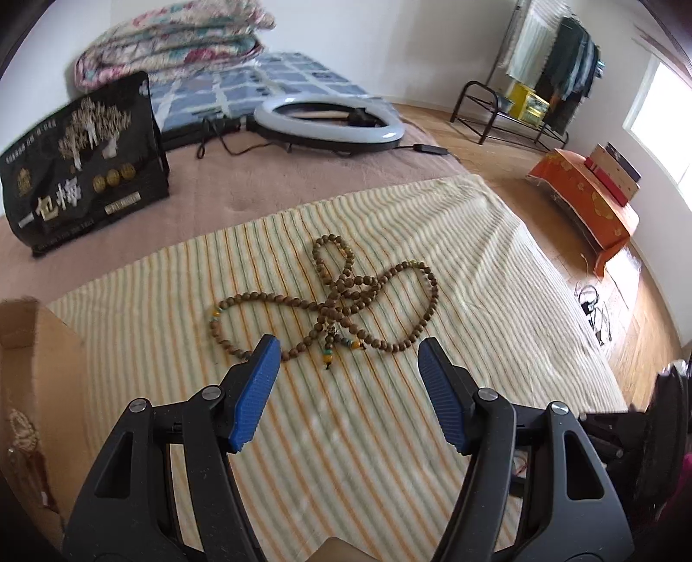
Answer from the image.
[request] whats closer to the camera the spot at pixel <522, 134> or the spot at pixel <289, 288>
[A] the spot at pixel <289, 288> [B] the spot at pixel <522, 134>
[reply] [A] the spot at pixel <289, 288>
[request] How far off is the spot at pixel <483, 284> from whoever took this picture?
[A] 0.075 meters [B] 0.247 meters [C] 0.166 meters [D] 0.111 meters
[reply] [B] 0.247 meters
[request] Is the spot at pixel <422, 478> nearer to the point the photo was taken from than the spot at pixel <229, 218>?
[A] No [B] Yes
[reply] [B] Yes
